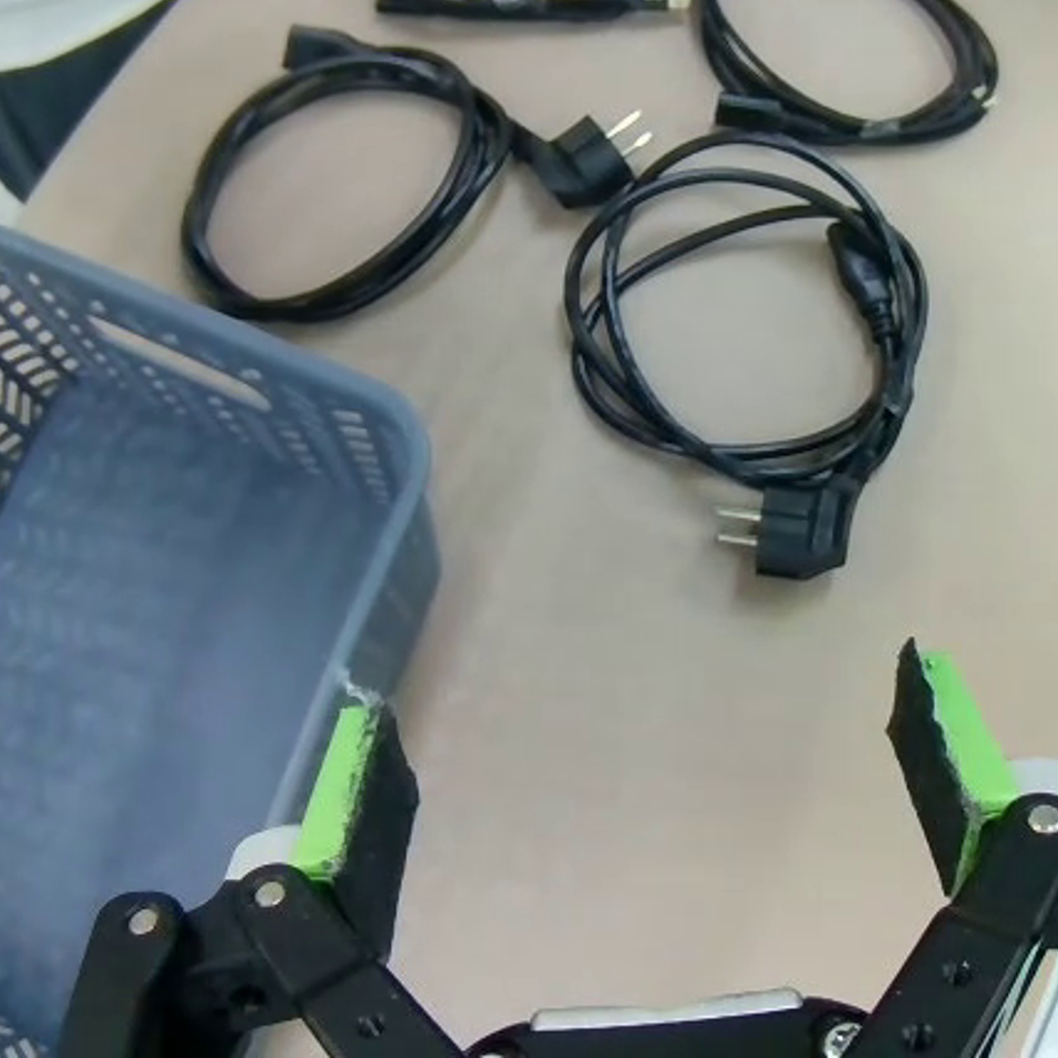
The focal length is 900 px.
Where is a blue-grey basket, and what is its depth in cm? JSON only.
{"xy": [154, 548], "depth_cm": 33.1}
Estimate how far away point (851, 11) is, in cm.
47.5
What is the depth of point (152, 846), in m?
0.30
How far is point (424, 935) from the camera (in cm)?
29.8
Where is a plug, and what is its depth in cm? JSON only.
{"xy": [799, 536], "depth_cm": 33.5}
